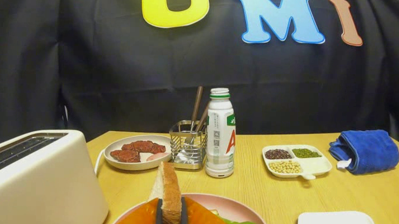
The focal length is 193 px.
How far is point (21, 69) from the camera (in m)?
0.627
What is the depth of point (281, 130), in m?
0.655
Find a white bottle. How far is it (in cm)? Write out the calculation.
Pixel: (221, 134)
Edge pixels: (207, 131), (236, 133)
Span in pixels = sqrt((236 - 207)**2 + (133 - 131)**2) = 29 px
True span ~ 5.6 cm
Depth = focal length * true span / span in pixels = 193 * 5.6 / 29 = 37.3 cm
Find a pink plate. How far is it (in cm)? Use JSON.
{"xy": [244, 210], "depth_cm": 23.8}
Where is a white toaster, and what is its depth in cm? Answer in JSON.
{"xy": [26, 193], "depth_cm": 12.1}
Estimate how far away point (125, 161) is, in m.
0.464
